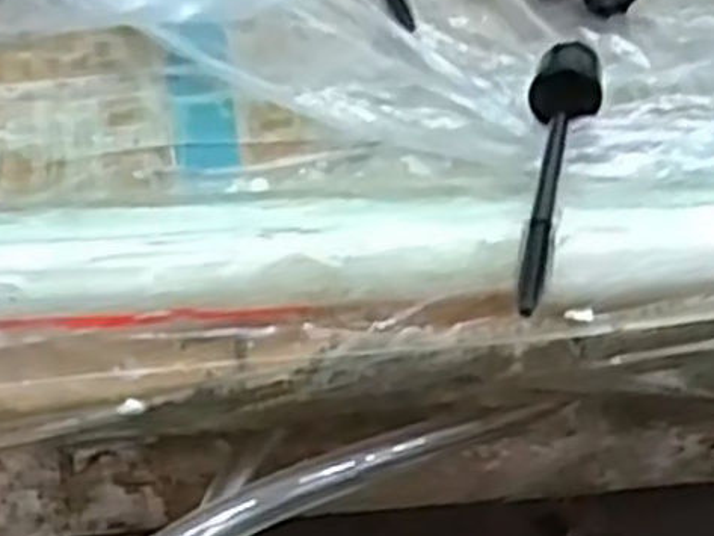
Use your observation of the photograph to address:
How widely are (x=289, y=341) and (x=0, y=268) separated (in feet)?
0.17

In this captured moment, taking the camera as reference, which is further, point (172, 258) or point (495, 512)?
point (495, 512)

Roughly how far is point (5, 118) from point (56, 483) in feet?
0.32

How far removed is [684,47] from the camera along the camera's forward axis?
0.884 ft

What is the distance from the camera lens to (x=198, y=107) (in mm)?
246

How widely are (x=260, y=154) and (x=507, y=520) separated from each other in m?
0.12

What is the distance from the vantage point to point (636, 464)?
0.974 feet

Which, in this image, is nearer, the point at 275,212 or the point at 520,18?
the point at 275,212

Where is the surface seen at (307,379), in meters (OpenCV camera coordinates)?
(-0.009, 0.021, 0.196)

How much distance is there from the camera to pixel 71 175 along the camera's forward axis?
9.06 inches

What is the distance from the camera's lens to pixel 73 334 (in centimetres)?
19.0

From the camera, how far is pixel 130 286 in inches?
7.49

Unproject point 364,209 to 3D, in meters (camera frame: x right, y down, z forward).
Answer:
(0.001, -0.011, 0.202)

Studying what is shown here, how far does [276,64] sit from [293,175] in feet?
0.13

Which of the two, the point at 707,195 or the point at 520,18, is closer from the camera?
the point at 707,195

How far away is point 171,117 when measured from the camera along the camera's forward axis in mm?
243

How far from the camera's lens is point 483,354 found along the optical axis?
200 mm

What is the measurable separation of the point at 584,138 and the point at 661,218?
28 millimetres

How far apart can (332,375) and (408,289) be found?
2.1cm

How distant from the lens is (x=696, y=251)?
0.677ft

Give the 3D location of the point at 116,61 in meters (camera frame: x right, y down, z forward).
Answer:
(-0.057, -0.048, 0.258)
